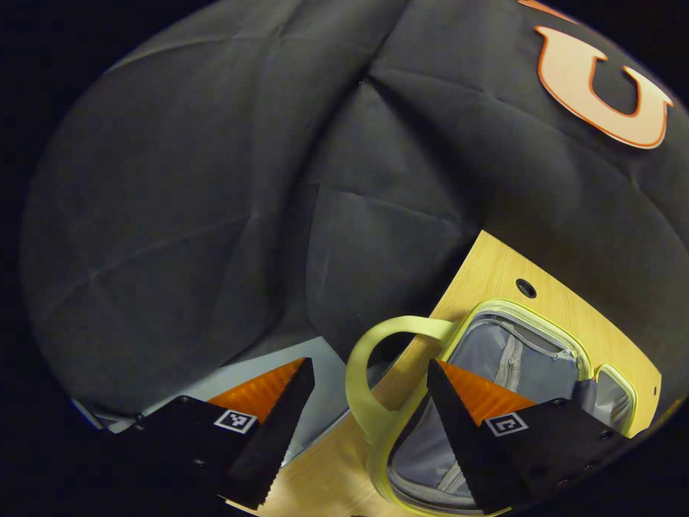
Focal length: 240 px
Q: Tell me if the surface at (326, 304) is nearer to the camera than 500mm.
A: nope
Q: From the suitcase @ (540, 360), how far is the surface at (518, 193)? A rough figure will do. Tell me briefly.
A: Close to 375mm.
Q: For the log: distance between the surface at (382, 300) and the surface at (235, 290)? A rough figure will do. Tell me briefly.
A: About 419mm.
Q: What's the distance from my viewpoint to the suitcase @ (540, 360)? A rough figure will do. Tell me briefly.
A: Roughly 216mm from the viewpoint.
